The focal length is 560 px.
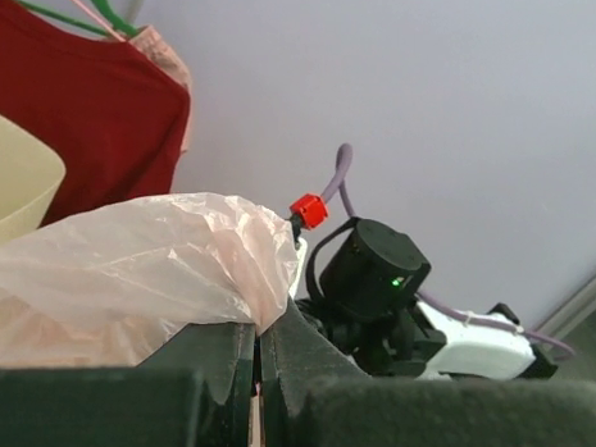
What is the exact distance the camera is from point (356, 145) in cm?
81.3

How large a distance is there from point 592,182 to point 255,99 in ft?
1.589

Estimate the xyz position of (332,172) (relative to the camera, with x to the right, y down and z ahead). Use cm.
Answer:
(5.0, -7.8, 83.7)

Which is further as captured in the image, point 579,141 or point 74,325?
point 579,141

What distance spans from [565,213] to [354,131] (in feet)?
1.050

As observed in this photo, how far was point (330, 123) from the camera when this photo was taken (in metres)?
0.806

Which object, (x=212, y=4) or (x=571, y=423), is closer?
(x=571, y=423)

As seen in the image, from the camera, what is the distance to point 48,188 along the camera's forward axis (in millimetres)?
587

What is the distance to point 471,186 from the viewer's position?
32.03 inches

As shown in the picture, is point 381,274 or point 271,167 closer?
point 381,274

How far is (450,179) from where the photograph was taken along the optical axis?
2.668ft

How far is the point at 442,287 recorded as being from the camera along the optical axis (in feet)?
2.909

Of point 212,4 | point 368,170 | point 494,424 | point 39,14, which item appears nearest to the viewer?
point 494,424

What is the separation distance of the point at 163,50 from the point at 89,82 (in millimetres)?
105

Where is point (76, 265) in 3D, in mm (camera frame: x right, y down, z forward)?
(-49, 9, 120)

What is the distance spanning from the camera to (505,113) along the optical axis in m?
0.764

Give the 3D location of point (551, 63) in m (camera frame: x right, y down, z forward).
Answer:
(0.327, -0.208, 0.730)

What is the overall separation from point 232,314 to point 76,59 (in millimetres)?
626

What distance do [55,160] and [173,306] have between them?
1.940 ft

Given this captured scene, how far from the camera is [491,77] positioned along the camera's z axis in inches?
29.46

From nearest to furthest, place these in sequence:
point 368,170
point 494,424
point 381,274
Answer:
point 494,424 < point 381,274 < point 368,170

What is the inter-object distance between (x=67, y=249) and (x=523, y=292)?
850mm

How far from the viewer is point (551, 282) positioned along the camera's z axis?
2.807 feet
